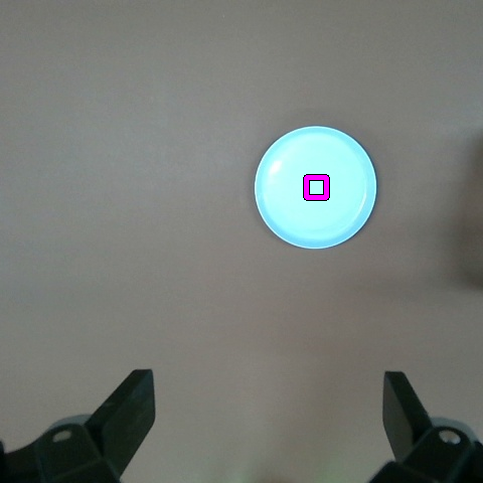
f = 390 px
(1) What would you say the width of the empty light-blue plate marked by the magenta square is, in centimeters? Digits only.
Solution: 18.7
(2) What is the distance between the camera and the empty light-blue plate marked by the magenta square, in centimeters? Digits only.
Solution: 60.9
